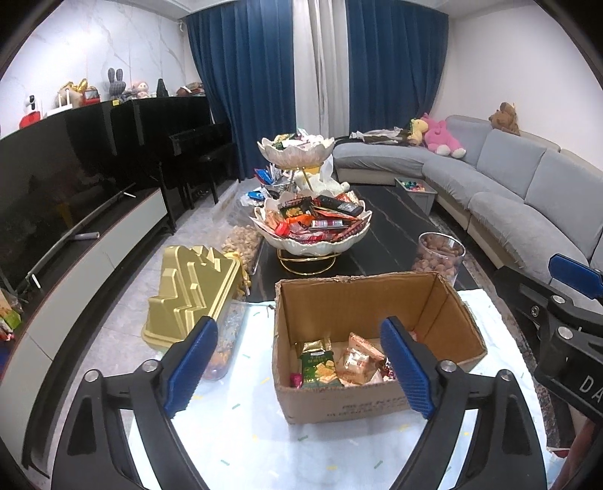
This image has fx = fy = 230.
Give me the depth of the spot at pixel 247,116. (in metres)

2.164

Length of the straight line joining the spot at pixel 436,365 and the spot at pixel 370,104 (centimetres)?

275.6

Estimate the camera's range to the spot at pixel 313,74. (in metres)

1.875

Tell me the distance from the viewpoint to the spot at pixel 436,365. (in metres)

0.069

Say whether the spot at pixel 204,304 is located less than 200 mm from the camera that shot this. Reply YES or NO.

NO

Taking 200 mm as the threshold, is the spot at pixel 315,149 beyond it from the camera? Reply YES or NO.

YES

